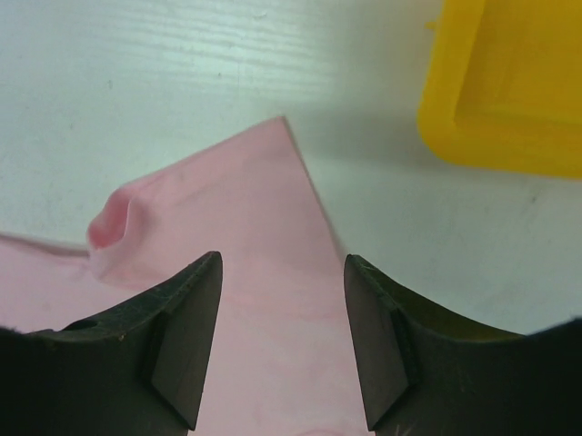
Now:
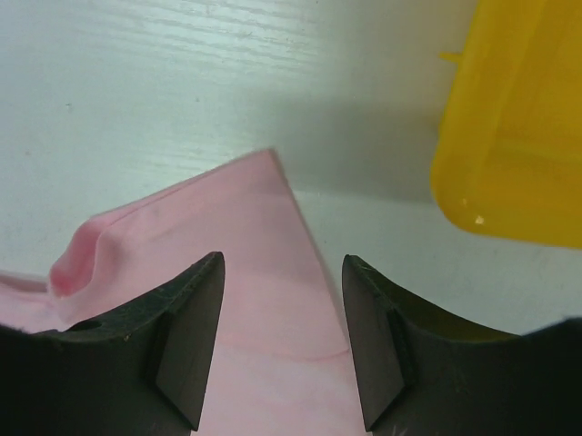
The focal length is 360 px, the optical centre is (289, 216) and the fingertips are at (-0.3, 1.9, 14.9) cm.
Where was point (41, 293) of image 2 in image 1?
[77, 257]
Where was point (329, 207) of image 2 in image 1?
[335, 171]
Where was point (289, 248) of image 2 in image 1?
[298, 209]
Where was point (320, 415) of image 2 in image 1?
[328, 376]
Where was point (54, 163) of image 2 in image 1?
[93, 135]
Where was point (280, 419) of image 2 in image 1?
[289, 382]
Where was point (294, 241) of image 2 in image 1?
[303, 202]
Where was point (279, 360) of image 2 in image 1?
[289, 320]
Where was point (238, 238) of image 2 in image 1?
[254, 200]
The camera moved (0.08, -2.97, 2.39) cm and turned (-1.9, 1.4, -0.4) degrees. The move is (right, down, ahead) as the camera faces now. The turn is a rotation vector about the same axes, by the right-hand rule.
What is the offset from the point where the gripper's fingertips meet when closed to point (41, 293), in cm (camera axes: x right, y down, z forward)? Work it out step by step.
Same point in image 1: (77, 257)
Lens distortion: small
With the camera's turn undone = (77, 257) rotated by (1.9, -1.4, 0.4) degrees = (65, 244)
Parallax in y = 244 - 293 = -49 px
Pixels from centre = 244 - 216 = 28 px
Depth = (focal length × move down - pixels from centre × move ahead) / parallax = (360 × (-2.97) - 28 × 2.39) / (-49) = (-1069.2 - 66.92) / (-49) = -1136.12 / (-49) = 23.2 cm
Right of the camera ≈ -16.2 cm
Down from the camera ≈ 5.1 cm
Offset = (right, down, depth) - fingertips = (-16.2, 5.1, 23.2) - (-0.3, 1.9, 14.9) = (-15.9, 3.2, 8.3) cm
Is that point where the fingertips would close? no
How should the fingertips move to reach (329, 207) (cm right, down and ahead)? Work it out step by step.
Same point in image 1: (335, 171)
Lens distortion: small
With the camera's turn undone = (335, 171) rotated by (1.9, -1.4, 0.4) degrees = (327, 159)
Parallax in y = 159 - 207 = -48 px
Pixels from centre = 159 - 216 = -57 px
Depth = (focal length × move down - pixels from centre × move ahead) / parallax = (360 × (-2.97) - (-57) × 2.39) / (-48) = (-1069.2 - (-136.23)) / (-48) = -932.97 / (-48) = 19.4 cm
Right of the camera = (x - centre x) × depth / focal length = (329 - 289) × 19.4 / 360 = 2.2 cm
Down from the camera = (y - centre y) × depth / focal length = (207 - 216) × 19.4 / 360 = -0.5 cm
Offset = (right, down, depth) - fingertips = (2.2, -0.5, 19.4) - (-0.3, 1.9, 14.9) = (2.5, -2.4, 4.5) cm
Is that point where the fingertips would close? no
